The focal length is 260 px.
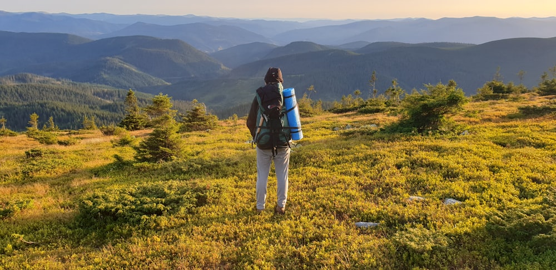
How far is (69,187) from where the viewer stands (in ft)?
35.3

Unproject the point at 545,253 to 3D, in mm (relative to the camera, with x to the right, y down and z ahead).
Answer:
(4921, 2176, 4859)

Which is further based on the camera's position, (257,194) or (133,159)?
(133,159)

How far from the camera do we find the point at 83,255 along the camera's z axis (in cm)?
612

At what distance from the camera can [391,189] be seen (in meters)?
8.72

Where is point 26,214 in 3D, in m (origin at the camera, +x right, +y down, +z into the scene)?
(-7.69, 2.42, 8.06)

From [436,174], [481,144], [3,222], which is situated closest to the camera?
[3,222]

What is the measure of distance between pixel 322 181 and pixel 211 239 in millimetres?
4759

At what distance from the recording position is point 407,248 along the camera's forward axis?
5527 millimetres

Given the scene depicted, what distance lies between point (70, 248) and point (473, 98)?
174 ft

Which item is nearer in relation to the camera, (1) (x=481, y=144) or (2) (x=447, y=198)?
(2) (x=447, y=198)

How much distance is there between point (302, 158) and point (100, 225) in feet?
27.6

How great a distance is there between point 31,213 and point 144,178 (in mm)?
3724

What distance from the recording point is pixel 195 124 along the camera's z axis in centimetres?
3566

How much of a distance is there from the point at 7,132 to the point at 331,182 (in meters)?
56.9

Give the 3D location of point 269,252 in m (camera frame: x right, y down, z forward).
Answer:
(-0.19, 2.62, 5.87)

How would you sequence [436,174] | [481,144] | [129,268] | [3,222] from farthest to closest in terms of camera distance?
[481,144], [436,174], [3,222], [129,268]

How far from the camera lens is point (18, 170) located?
41.1ft

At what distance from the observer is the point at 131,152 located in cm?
1777

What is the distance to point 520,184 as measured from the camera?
26.5ft

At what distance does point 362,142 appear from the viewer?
1482 centimetres

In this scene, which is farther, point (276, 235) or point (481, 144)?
point (481, 144)

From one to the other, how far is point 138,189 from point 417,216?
8.55 metres
